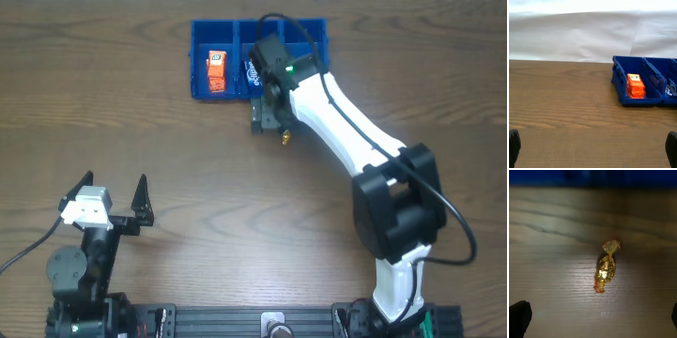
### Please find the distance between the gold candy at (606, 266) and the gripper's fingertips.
60 mm.

